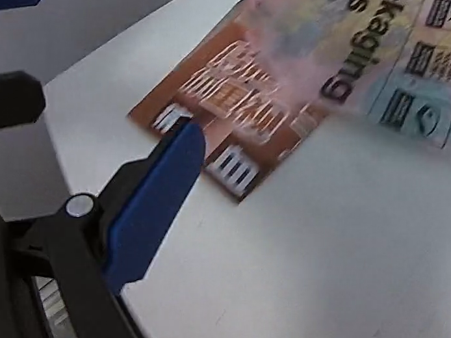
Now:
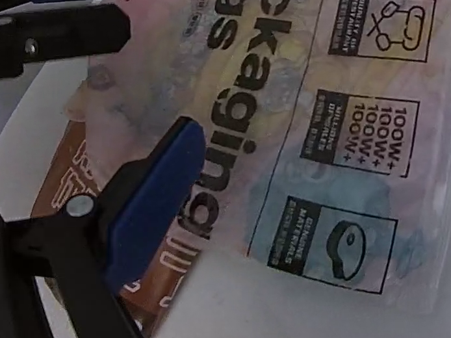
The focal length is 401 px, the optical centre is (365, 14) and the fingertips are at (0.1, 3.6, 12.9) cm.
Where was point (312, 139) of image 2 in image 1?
[412, 64]
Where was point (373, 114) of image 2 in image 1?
[447, 57]
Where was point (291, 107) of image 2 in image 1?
[400, 47]
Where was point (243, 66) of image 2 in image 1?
[371, 22]
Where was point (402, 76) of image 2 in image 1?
out of view
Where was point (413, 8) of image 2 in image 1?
out of view
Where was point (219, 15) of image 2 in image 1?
out of view
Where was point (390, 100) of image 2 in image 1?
out of view
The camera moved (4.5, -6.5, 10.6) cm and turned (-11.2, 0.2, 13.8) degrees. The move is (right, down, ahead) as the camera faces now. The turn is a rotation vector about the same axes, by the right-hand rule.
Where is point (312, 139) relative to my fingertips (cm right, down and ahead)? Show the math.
Same point in image 1: (412, 64)
Lens distortion: small
Corrected for the turn = (412, 64) rotated by (11.2, -0.2, -13.8) degrees = (412, -26)
Parallax in y = -26 - 139 = -165 px
Pixels from centre = -26 - 14 = -40 px
Depth = (focal length * move down - pixels from centre * move ahead) / parallax = (401 * (-6.5) - (-40) * 10.6) / (-165) = (-2606.5 - (-424)) / (-165) = -2182.5 / (-165) = 13.2 cm
Right of the camera ~ -1.8 cm
Down from the camera ~ 4.3 cm
Offset = (right, down, depth) - fingertips = (-1.8, 4.3, 13.2) - (0.1, 3.6, 12.9) = (-1.9, 0.7, 0.3) cm
Would closing now pinch that exact spot? yes
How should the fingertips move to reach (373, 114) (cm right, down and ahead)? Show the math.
Same point in image 1: (447, 57)
Lens distortion: small
Corrected for the turn = (447, 57) rotated by (11.2, -0.2, -13.8) degrees = (444, -42)
Parallax in y = -42 - 114 = -156 px
Pixels from centre = -42 - 14 = -56 px
Depth = (focal length * move down - pixels from centre * move ahead) / parallax = (401 * (-6.5) - (-56) * 10.6) / (-156) = (-2606.5 - (-593.6)) / (-156) = -2012.9 / (-156) = 12.9 cm
Right of the camera = (x - centre x) * depth / focal length = (373 - 365) * 12.9 / 401 = 0.3 cm
Down from the camera = (y - centre y) * depth / focal length = (114 - 14) * 12.9 / 401 = 3.2 cm
Offset = (right, down, depth) - fingertips = (0.3, 3.2, 12.9) - (0.1, 3.6, 12.9) = (0.2, -0.4, 0.0) cm
Would closing now pinch that exact spot? yes
